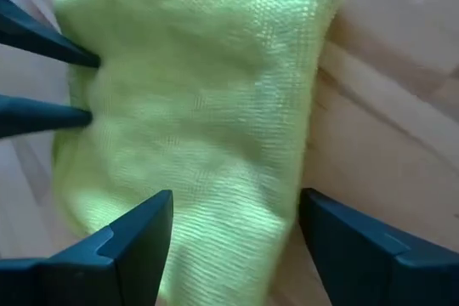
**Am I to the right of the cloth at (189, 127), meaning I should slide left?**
yep

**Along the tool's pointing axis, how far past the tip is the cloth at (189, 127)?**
2.9 cm more.

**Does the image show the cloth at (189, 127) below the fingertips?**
Nope.

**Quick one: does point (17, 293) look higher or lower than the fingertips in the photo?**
In the photo, point (17, 293) appears lower than the fingertips.

